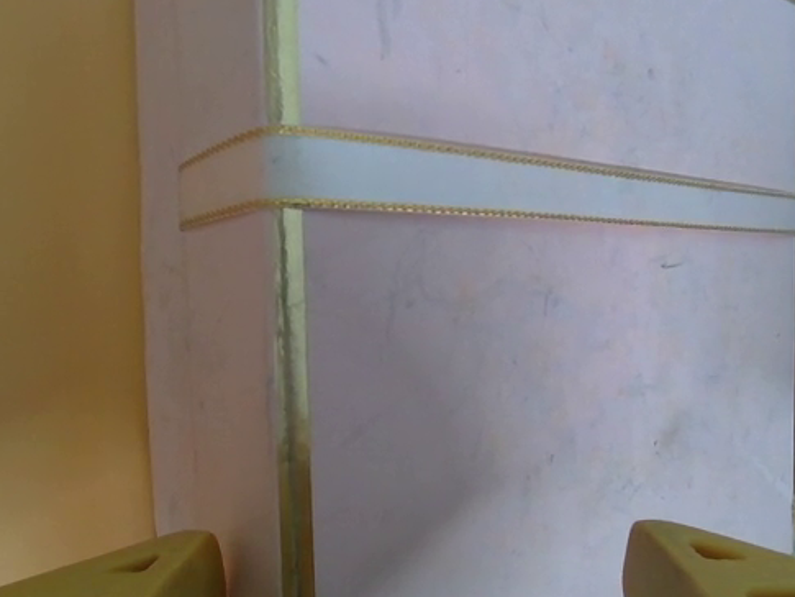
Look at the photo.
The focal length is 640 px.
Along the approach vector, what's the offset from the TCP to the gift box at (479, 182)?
about 2.9 centimeters
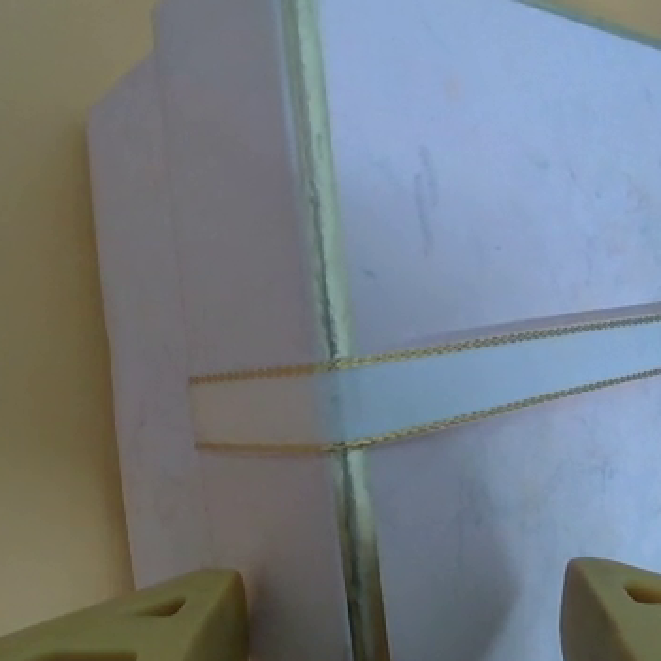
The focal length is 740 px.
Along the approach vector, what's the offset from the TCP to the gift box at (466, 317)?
about 1.2 centimeters
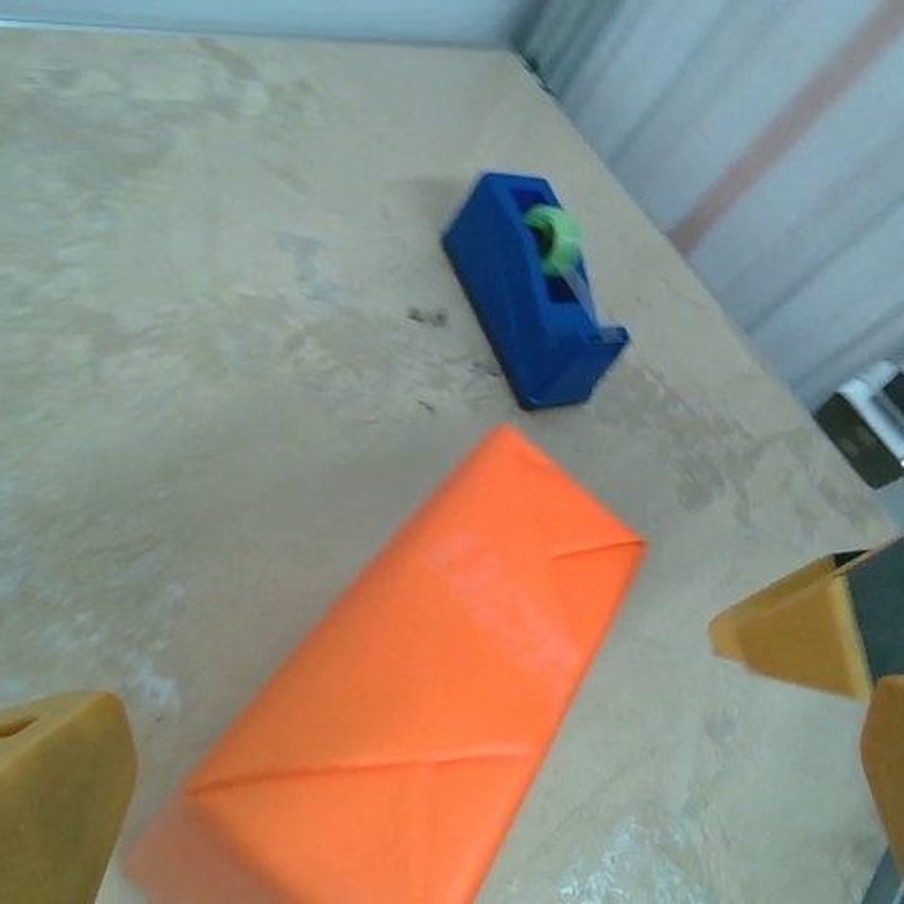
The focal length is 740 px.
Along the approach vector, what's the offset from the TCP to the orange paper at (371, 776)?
about 5.1 centimeters
